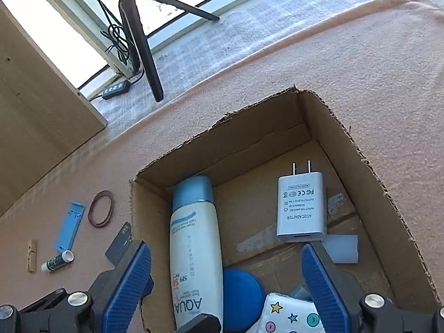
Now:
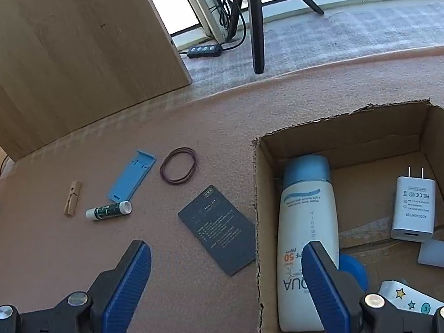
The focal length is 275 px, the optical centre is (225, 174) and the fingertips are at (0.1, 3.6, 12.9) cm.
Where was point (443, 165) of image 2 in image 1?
[333, 150]
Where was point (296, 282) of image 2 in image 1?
[182, 305]
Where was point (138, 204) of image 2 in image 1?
[77, 251]
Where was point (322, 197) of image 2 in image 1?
[199, 219]
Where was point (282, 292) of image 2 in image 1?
[176, 315]
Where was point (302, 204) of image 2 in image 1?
[181, 230]
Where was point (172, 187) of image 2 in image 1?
[99, 230]
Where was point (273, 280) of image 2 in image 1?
[168, 304]
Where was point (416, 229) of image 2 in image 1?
[301, 231]
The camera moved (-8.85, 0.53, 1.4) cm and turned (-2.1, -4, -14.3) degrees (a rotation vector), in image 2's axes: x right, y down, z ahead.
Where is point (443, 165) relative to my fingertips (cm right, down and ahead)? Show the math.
Match in image 1: (333, 150)
Lens distortion: too large to triangulate
Depth ≈ 18.2 cm
Right of the camera ≈ 19.0 cm
Down from the camera ≈ -0.8 cm
Offset = (right, down, depth) - fingertips = (19.0, -0.8, 18.2) - (0.1, 3.6, 12.9) = (18.9, -4.4, 5.3) cm
Between the fingers? no
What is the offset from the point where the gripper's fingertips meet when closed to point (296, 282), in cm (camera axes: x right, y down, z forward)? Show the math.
Match in image 1: (182, 305)
Lens distortion: too large to triangulate
Depth ≈ 17.3 cm
Right of the camera ≈ 4.9 cm
Down from the camera ≈ 7.4 cm
Offset = (right, down, depth) - fingertips = (4.9, 7.4, 17.3) - (0.1, 3.6, 12.9) = (4.8, 3.8, 4.4) cm
Between the fingers? no
